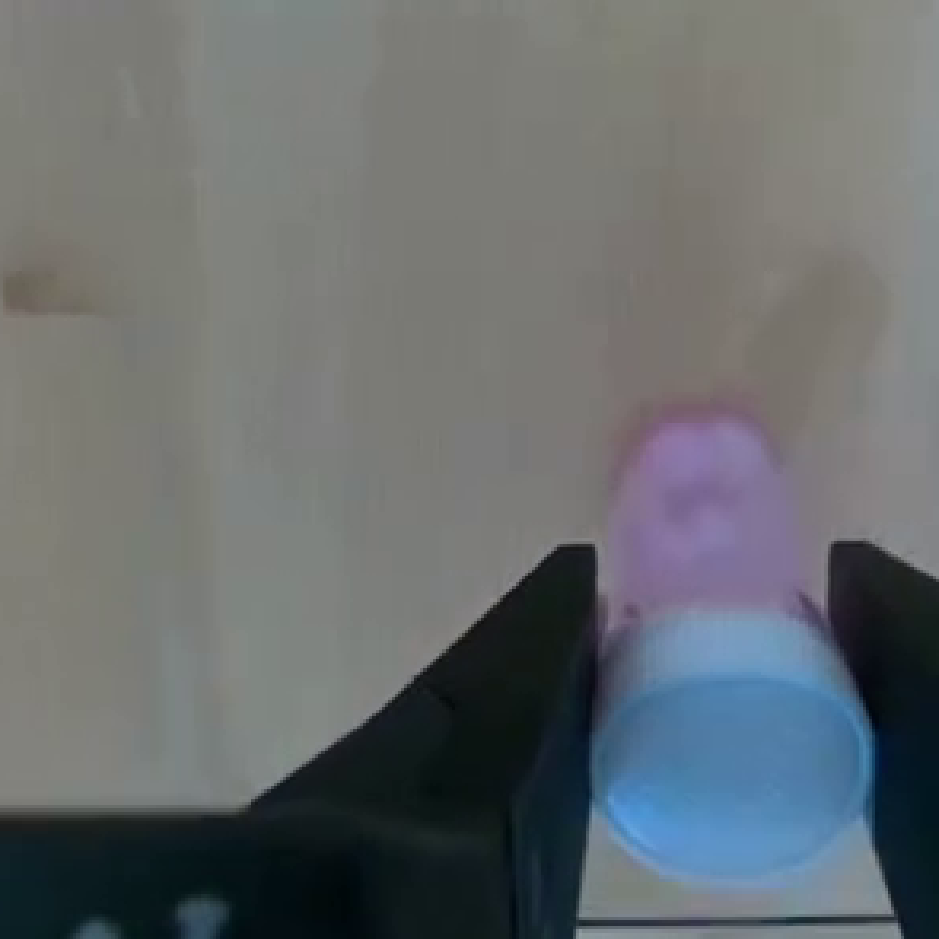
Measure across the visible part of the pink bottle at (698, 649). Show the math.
Real size ~ 2.0 cm
Edges: (606, 649), (838, 649)
Size in pixels = 838 - 606 = 232 px
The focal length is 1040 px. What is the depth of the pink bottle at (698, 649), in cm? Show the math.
Depth = focal length * real size / size in pixels = 1040 * 2.0 / 232 = 9.0 cm
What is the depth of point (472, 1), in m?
0.126
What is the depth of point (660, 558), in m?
0.108
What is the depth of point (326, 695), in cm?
15.6
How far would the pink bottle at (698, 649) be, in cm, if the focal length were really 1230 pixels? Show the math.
Depth = focal length * real size / size in pixels = 1230 * 2.0 / 232 = 10.6 cm
